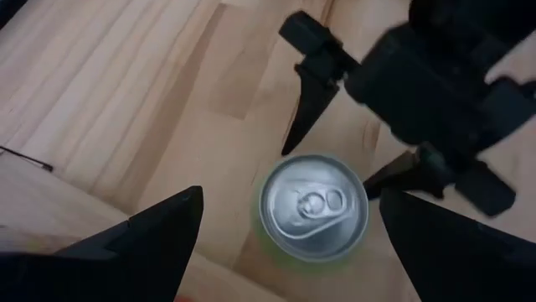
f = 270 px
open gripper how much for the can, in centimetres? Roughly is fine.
5 cm
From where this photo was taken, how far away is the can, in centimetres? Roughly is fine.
13 cm
